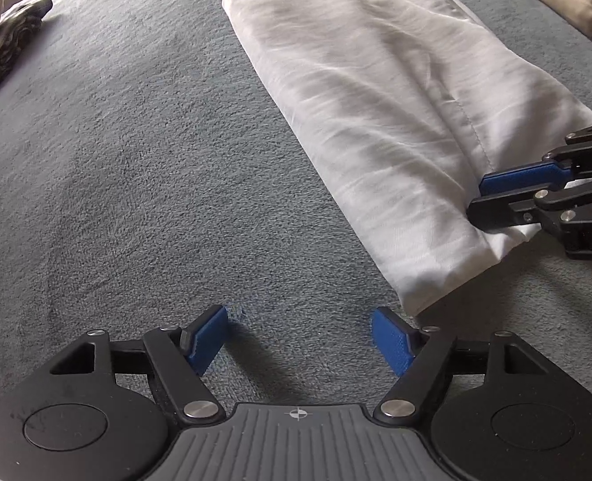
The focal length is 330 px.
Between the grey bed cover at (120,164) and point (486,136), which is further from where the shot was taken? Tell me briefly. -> The more distant is the grey bed cover at (120,164).
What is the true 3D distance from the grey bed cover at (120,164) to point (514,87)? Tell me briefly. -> Around 9.7 inches, point to point.
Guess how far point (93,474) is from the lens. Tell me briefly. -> It's 1.4 inches away.
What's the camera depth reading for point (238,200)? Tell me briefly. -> Point (238,200) sits about 6.8 inches away.
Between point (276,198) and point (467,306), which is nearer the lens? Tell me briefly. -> Point (467,306), by the look of it.
